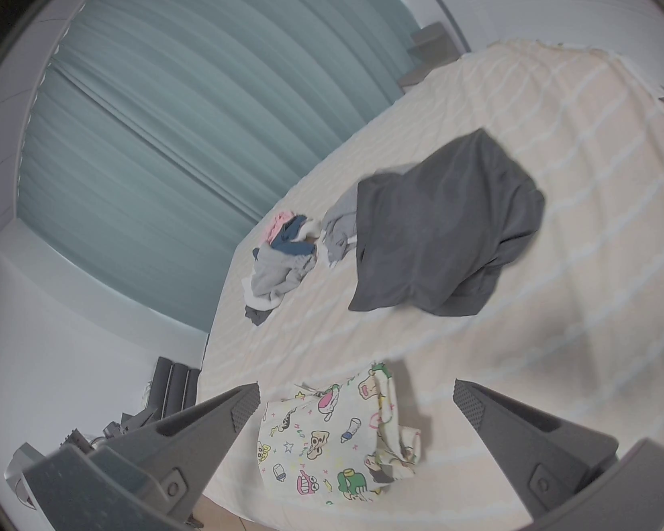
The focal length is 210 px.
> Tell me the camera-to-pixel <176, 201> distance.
Roughly 132.4 cm.
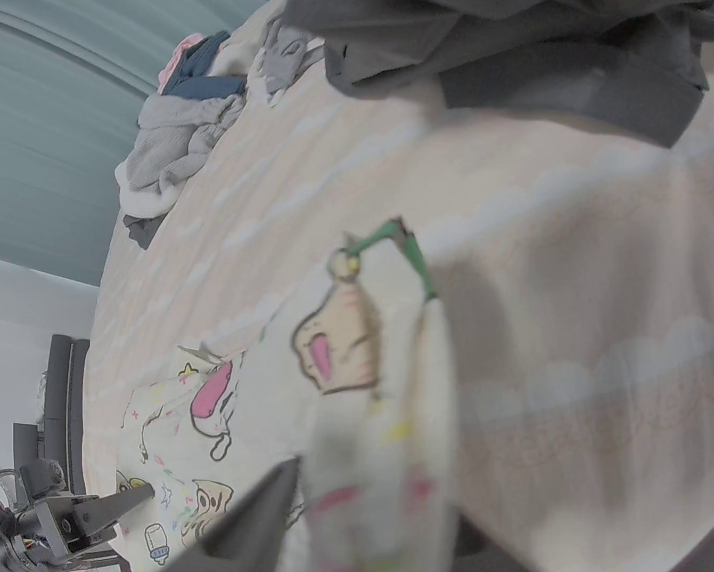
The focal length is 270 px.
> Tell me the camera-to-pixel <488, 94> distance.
Roughly 12.2 cm.
